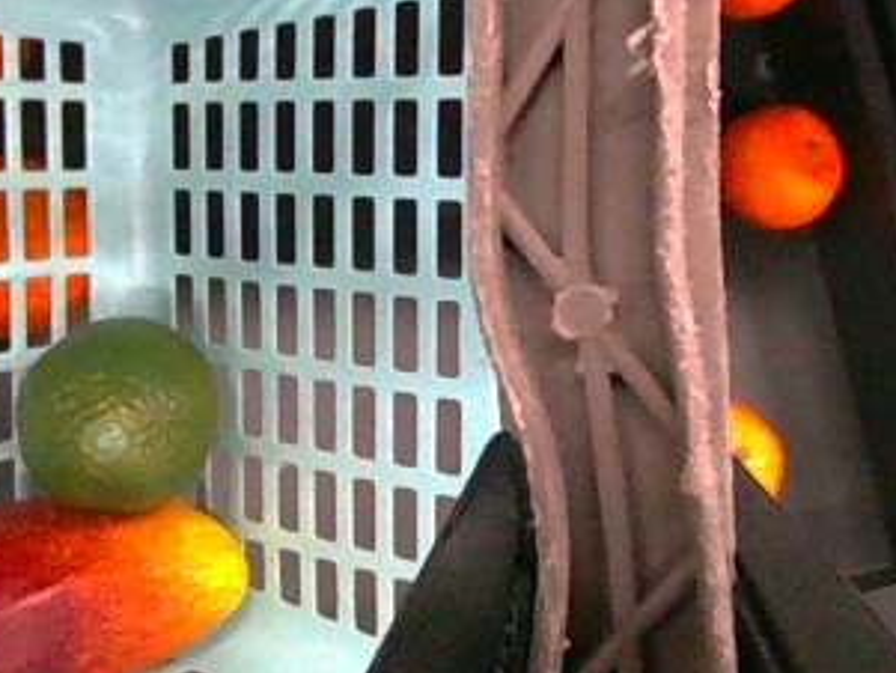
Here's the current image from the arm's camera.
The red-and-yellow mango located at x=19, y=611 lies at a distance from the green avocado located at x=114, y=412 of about 6 centimetres.
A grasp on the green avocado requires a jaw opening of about 5 centimetres.
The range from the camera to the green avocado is 33 centimetres.
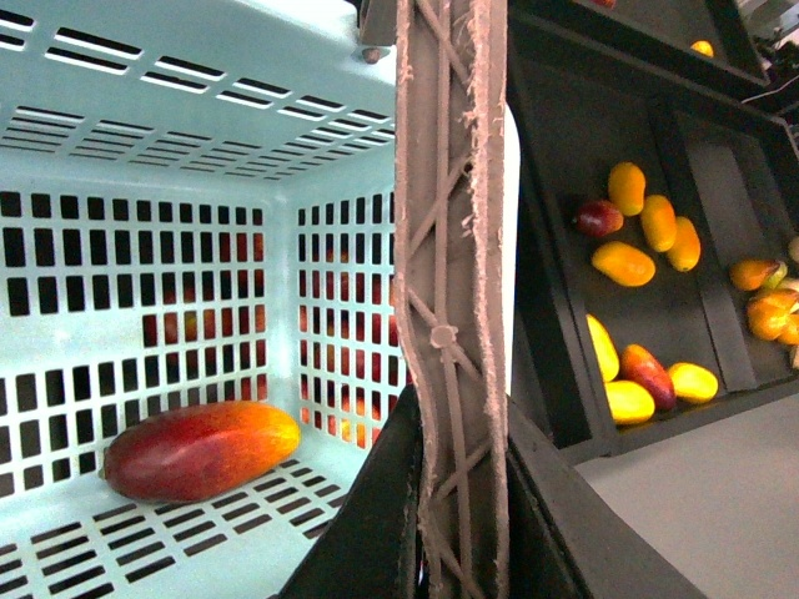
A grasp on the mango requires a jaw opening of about 6 centimetres.
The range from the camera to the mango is 30 centimetres.
